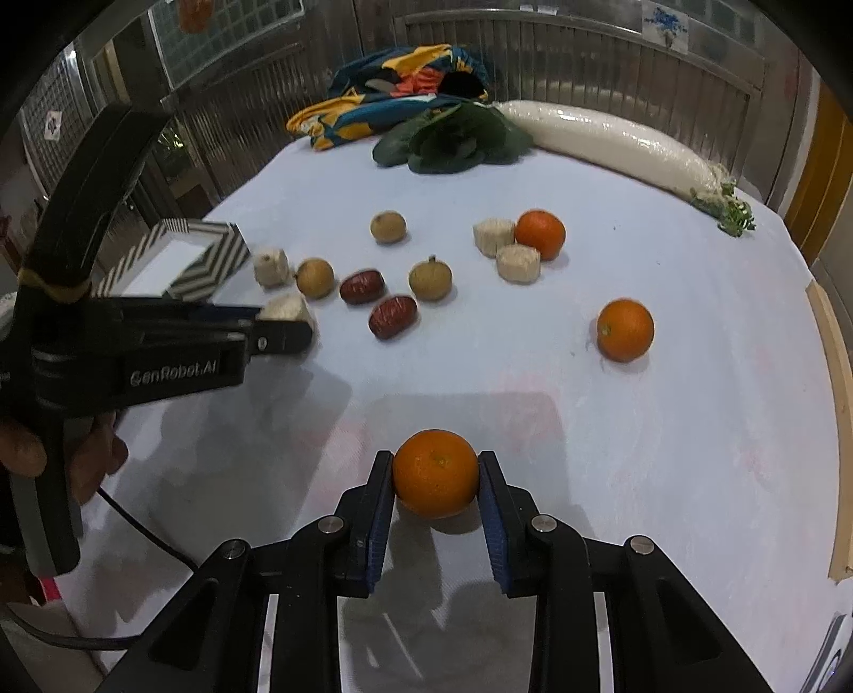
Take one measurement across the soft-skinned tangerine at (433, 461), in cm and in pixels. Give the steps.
Real span ≈ 3.2 cm
Opposite edges: (430, 429), (441, 518)
Span in the image = √((441 - 430)² + (518 - 429)²) = 90 px
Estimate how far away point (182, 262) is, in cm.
27.6
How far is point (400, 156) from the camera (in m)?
0.304
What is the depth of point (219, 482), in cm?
14.5
